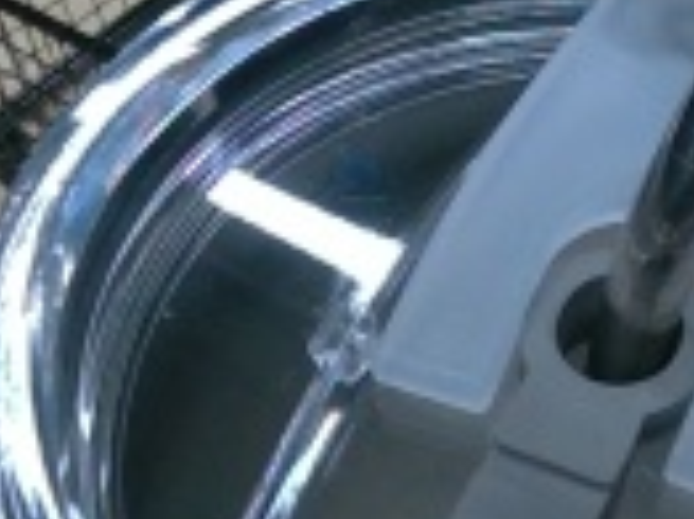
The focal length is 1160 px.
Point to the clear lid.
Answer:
(638, 468)

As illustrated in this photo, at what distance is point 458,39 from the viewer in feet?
0.334

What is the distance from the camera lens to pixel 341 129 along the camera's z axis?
0.099m

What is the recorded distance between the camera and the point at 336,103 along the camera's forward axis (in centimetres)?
9.9

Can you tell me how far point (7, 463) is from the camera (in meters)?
0.074

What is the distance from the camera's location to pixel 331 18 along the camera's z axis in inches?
3.86

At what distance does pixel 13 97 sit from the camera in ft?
1.448
